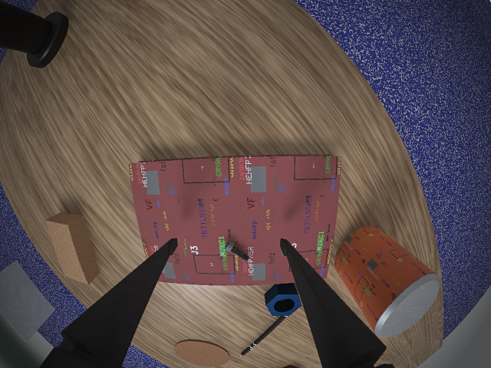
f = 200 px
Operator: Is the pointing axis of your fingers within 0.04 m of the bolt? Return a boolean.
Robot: true
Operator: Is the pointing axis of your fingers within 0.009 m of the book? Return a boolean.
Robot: false
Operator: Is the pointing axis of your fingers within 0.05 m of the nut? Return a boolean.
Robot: false
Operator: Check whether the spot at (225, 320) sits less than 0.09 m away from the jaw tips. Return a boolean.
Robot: false
